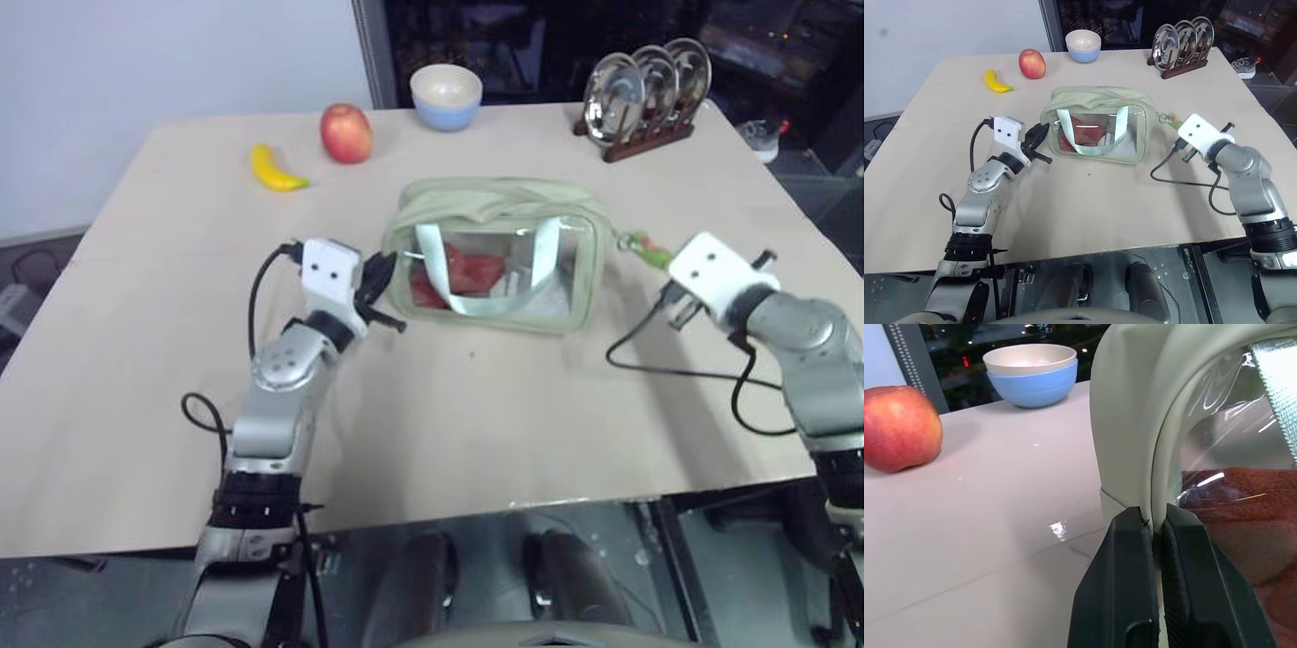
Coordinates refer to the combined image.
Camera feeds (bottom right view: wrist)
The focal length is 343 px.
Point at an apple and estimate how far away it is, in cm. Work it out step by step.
Location: (892, 427)
Endpoints: (881, 386), (905, 468)
Span in the image = √((905 - 881)² + (468 - 386)²) = 85 px
True span ≈ 8.8 cm
Depth = focal length × true span / span in the image = 343 × 8.8 / 85 = 35.5 cm
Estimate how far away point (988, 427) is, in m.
0.464
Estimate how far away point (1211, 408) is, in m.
0.099
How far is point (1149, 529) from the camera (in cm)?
8.5
